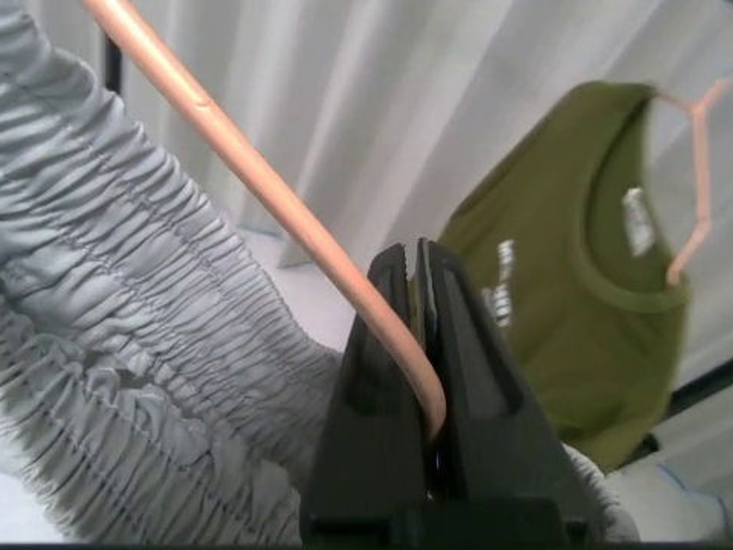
**Question:** Pixel column 518, row 101 from pixel column 611, row 29, distance? In inches, please. No need to be exact. Tell me briefly.
**Answer:** 8 inches or so.

**Question:** Pixel column 727, row 103 from pixel column 628, row 145, distance? In inches, please. No need to be exact. Tell me briefly.
**Answer:** 24 inches or so.

**Question:** Pixel column 382, row 213 from pixel column 683, row 194, distance? In inches, please. No need to be exact. Tell me briefly.
**Answer:** 26 inches or so.

**Question:** Is pixel column 382, row 213 more in the foreground than pixel column 628, row 145?
**Answer:** No.

